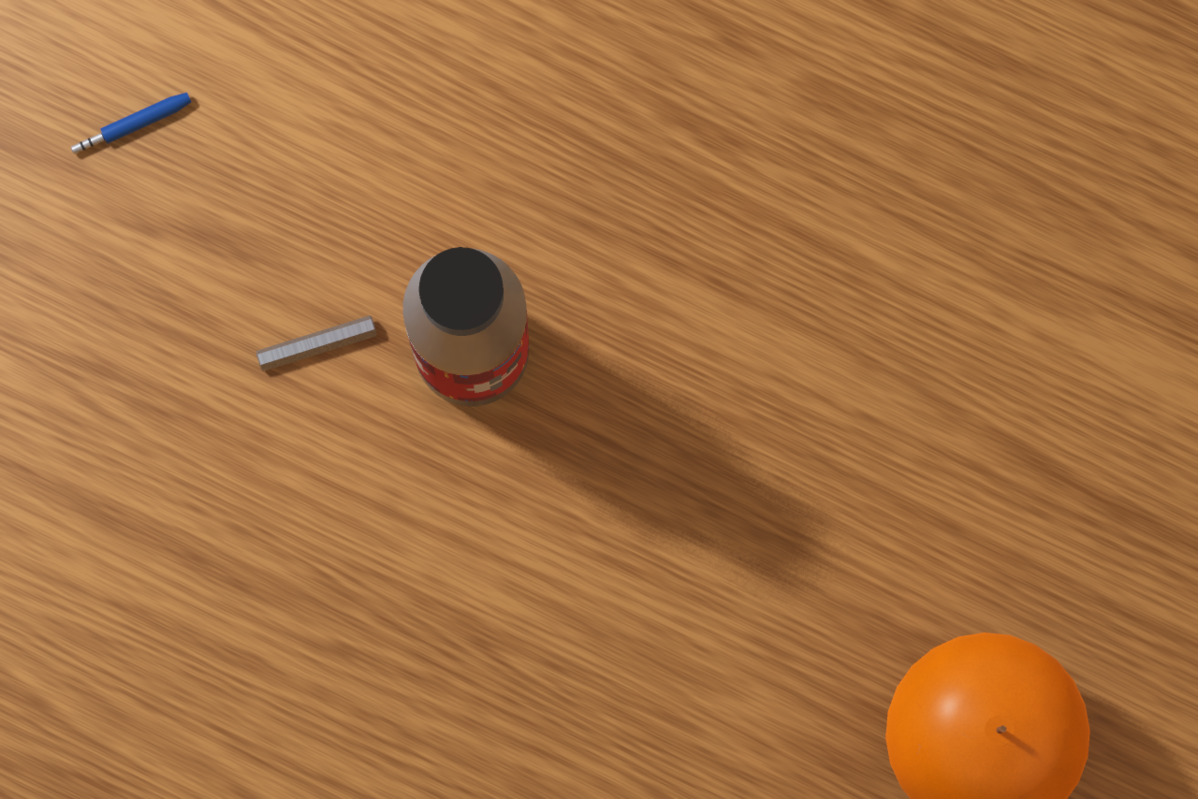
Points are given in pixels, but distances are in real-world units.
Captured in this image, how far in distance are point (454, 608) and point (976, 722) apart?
0.21 metres

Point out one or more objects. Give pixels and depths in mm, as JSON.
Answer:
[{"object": "plug", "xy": [136, 122], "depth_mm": 1331}]

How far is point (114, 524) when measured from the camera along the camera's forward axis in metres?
1.31

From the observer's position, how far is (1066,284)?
1.33 m

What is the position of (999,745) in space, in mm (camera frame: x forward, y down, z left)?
(1235, 128, -148)

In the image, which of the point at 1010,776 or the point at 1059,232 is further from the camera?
the point at 1059,232

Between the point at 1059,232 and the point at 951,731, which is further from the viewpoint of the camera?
the point at 1059,232

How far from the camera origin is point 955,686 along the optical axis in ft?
4.08

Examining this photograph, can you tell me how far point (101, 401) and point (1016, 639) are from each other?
371 mm

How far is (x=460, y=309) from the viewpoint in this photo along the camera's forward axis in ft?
3.89

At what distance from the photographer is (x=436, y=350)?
121.9 cm

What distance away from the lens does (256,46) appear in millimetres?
1343

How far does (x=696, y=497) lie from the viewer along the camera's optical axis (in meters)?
1.32

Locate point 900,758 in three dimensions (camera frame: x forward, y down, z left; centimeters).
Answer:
(125.6, 13.5, -11.3)

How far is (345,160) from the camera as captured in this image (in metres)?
1.34

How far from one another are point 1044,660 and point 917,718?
0.175 ft

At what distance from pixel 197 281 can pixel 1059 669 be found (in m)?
0.37
